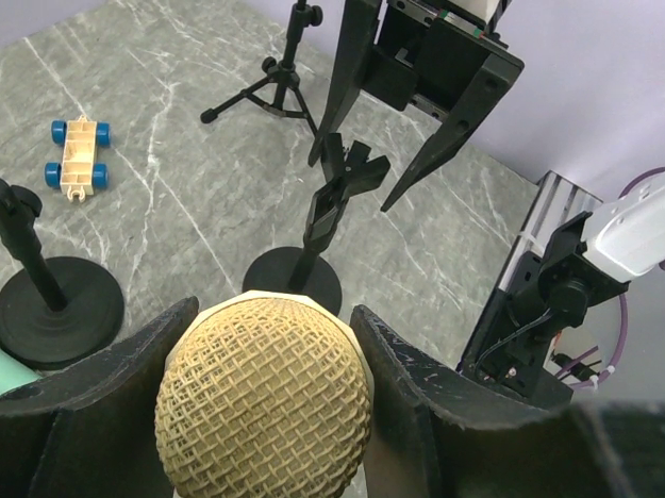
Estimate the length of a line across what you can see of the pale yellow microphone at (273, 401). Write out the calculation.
Physical size ≈ 4.4 cm
Edges: (158, 401), (371, 401)
Apparent size = 371 - 158 = 213 px
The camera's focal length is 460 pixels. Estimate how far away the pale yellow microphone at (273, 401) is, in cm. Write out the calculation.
Depth = focal length * physical size / apparent size = 460 * 4.4 / 213 = 9.5 cm
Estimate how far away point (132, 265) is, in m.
0.486
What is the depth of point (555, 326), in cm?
49.3
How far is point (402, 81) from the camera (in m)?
0.330
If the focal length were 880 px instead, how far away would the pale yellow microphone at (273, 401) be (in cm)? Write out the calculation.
Depth = focal length * physical size / apparent size = 880 * 4.4 / 213 = 18.2 cm
